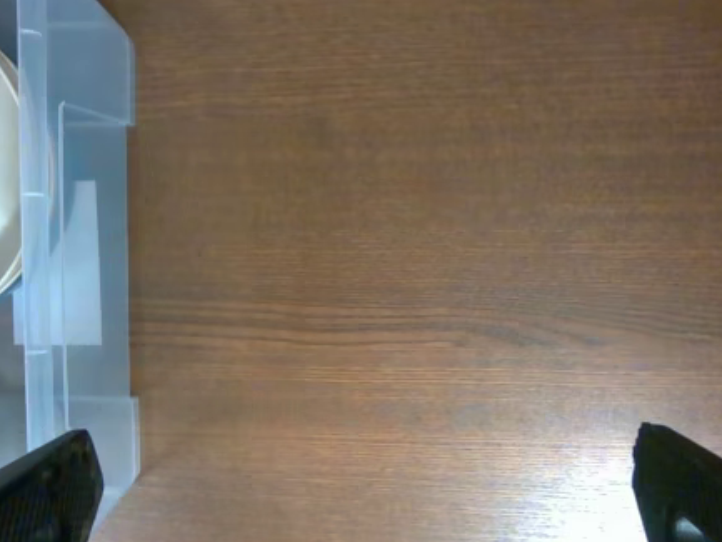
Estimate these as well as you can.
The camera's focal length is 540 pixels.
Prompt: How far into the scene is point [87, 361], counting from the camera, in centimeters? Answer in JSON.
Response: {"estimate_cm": 40.6}

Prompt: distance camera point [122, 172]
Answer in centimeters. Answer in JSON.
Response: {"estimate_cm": 39.7}

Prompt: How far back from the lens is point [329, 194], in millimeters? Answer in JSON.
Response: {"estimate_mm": 394}

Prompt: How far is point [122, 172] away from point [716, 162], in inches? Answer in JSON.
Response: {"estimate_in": 16.7}

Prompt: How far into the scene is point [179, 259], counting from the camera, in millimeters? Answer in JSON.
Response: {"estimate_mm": 403}

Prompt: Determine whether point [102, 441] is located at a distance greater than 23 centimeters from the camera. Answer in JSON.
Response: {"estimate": true}

